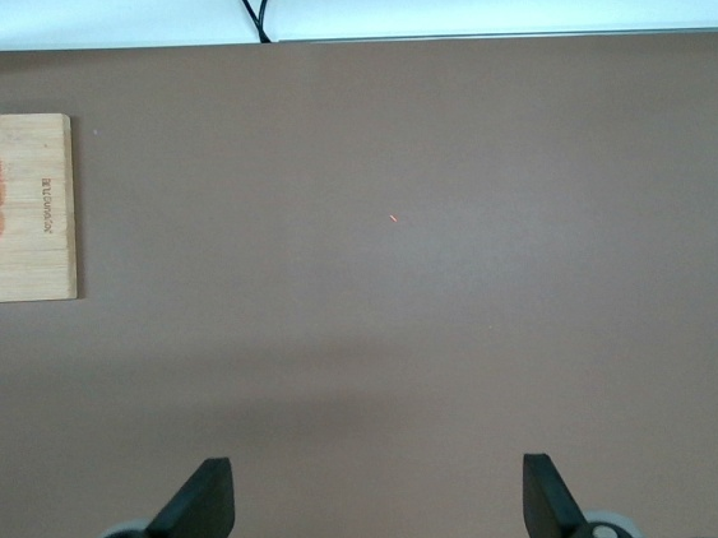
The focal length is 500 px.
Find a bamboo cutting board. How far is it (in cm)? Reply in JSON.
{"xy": [38, 250], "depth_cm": 62.8}
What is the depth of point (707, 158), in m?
0.670
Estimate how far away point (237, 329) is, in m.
0.650
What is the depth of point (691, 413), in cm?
66.8
